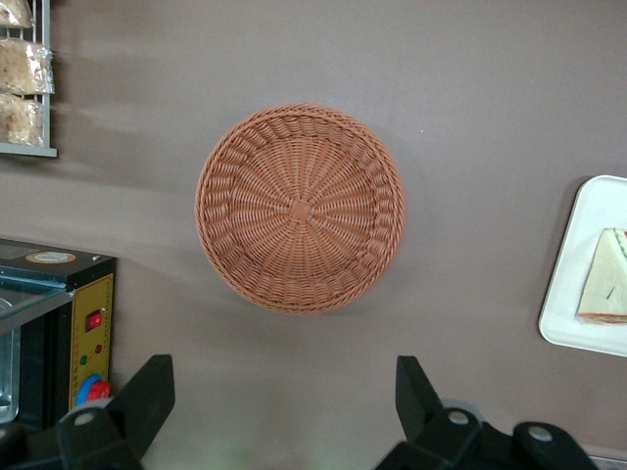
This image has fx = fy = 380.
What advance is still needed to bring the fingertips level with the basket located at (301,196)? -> 41.4cm
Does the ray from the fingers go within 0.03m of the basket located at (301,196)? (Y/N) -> N
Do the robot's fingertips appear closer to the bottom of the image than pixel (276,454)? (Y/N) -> N
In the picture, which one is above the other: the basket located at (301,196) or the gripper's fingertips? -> the basket located at (301,196)
